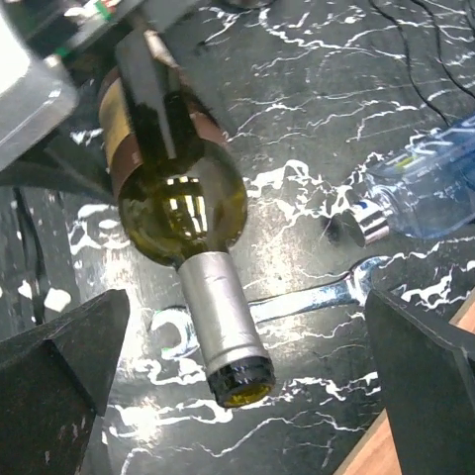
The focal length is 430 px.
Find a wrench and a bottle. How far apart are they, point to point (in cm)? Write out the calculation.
Wrench: pixel (342, 292), depth ≈ 38.4 cm
Bottle: pixel (176, 178), depth ≈ 21.3 cm
Difference in the image plane ≈ 14.1 cm
Depth difference = 38.4 − 21.3 = 17.1 cm
Total distance = √(difference in the image plane² + depth difference²) = √(14.1² + 17.1²) = 22.2 cm
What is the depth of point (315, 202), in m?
0.39
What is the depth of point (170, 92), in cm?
23.3
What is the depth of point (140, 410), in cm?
36.6
